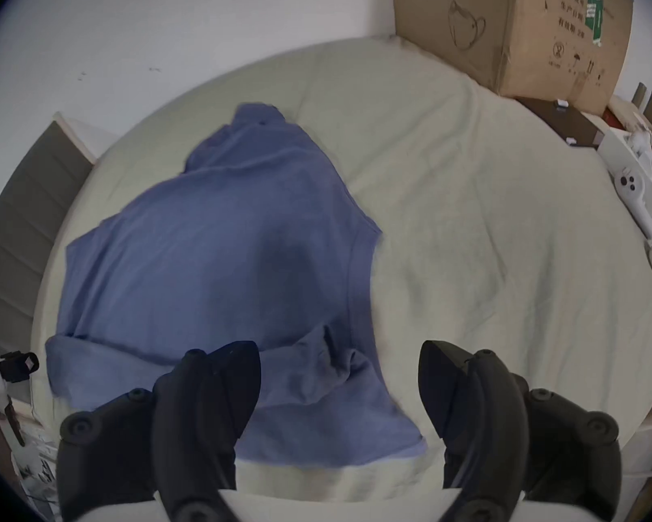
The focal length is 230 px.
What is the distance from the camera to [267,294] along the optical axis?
7.86 inches

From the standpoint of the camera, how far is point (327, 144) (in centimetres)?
27.1

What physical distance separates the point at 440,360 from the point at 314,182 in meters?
0.205

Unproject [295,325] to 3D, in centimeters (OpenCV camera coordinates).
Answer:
(-2.5, 5.3, 18.3)

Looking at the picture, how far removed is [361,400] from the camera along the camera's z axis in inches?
5.91

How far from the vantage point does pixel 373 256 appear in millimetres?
196

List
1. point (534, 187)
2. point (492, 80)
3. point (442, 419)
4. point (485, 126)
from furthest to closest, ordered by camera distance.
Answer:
point (492, 80)
point (485, 126)
point (534, 187)
point (442, 419)

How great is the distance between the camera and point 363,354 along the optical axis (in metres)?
0.164

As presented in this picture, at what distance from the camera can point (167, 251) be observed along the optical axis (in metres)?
0.252

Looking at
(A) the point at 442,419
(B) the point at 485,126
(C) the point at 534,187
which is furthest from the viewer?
(B) the point at 485,126

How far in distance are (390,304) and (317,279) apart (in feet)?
0.209

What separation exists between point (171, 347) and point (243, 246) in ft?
0.442

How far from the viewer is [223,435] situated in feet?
0.199

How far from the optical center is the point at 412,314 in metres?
0.169

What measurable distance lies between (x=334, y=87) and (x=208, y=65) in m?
0.652

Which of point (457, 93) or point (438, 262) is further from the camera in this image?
point (457, 93)

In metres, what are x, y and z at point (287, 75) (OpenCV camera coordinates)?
(-0.099, -0.444, 0.433)

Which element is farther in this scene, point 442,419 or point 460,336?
point 460,336

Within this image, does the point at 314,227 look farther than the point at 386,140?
No

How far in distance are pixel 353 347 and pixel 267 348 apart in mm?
70

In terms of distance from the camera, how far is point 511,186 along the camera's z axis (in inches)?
7.71

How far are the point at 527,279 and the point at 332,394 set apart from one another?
195 millimetres

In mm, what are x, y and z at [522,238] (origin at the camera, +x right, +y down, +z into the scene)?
(193, -19, 171)
